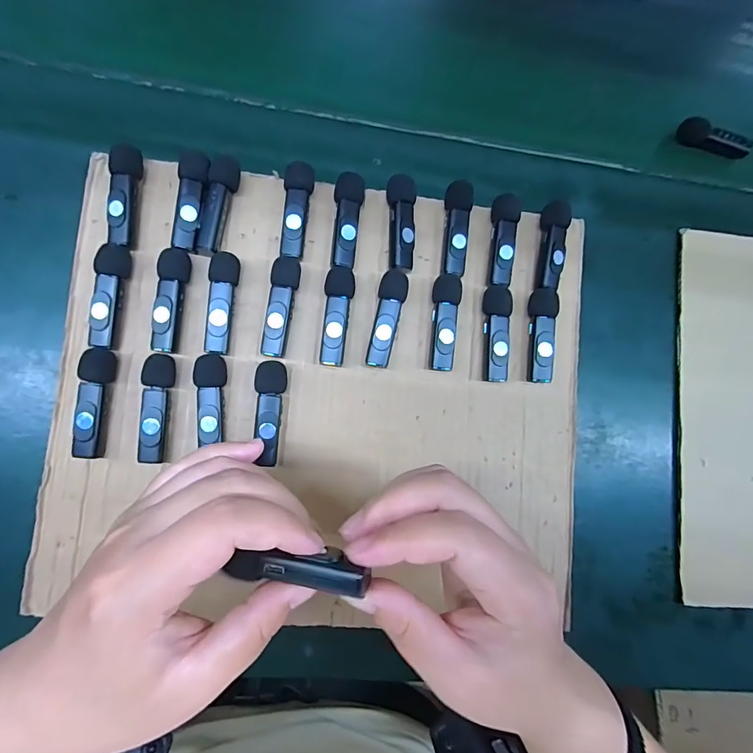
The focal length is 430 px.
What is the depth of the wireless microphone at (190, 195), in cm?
28.0
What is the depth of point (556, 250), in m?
0.299
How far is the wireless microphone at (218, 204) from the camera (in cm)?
28.1
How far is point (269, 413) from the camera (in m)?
0.267
